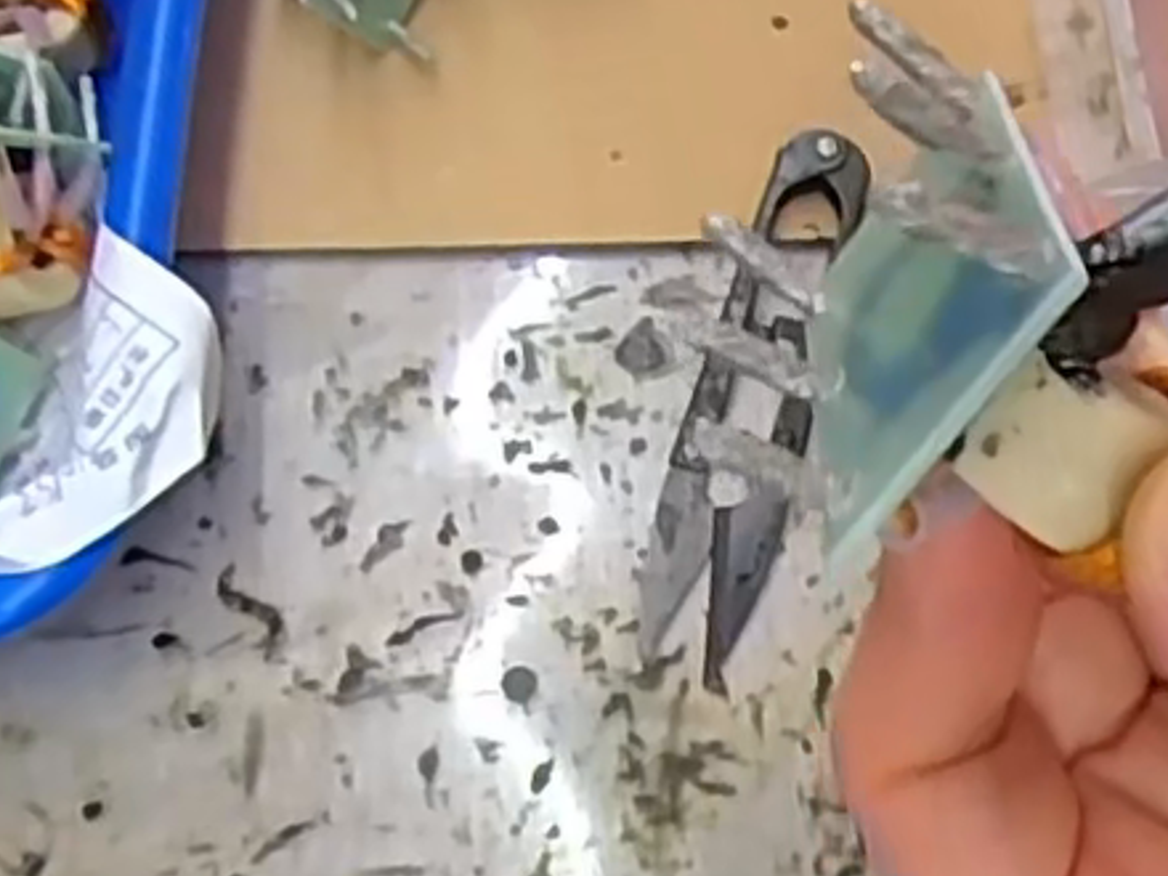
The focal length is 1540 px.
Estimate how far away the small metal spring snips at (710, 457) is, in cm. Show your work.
Opposite edges: (836, 132), (706, 685)
Physical size ≈ 10.5 cm
Apparent size = √((836 − 706)² + (685 − 132)²) = 568 px
Distance = focal length × physical size / apparent size = 1540 × 10.5 / 568 = 28.5 cm
